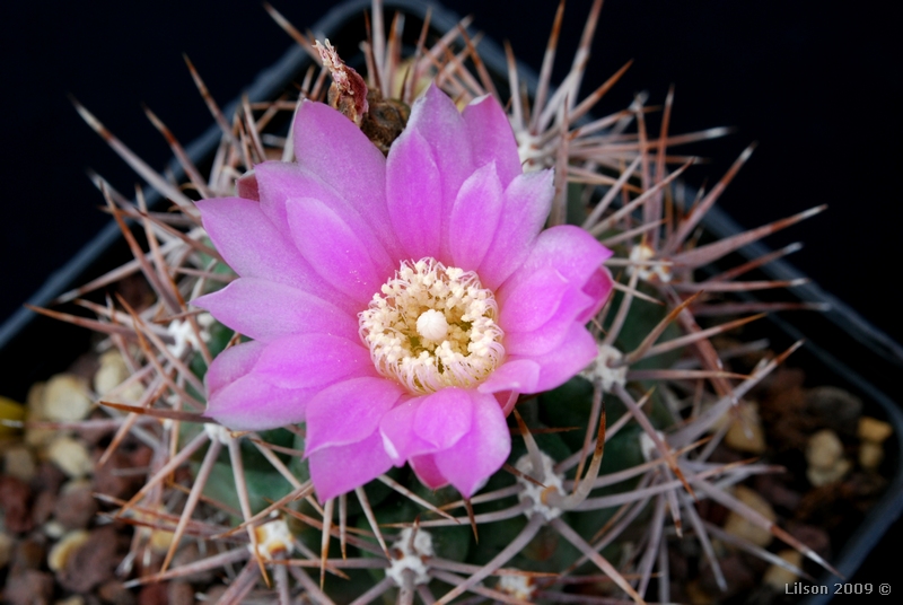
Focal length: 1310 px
the flower petal seen at (427,172) width (real): 0.9 cm.
the flower center seen at (432,327) observed depth: 15.0 cm.
lens-to-flower petal seen at (427,172) distance: 13.8 cm.
the flower center seen at (432,327) physical width: 1.7 cm.
estimated 3D distance, the flower center seen at (432,327) to the flower petal seen at (427,172): 2.0 cm.
